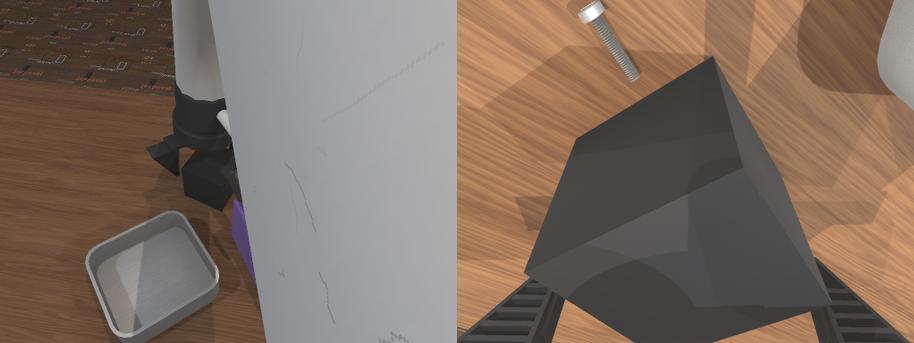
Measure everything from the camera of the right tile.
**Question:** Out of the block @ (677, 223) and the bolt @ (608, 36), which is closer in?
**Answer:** block

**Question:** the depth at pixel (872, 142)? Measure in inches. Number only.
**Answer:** 5.4

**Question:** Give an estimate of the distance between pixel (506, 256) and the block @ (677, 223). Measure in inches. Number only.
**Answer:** 5.4

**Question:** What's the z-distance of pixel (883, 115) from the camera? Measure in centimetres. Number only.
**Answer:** 13.0

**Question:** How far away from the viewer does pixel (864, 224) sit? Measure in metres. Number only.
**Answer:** 0.169

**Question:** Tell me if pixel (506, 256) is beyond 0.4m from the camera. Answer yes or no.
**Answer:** no

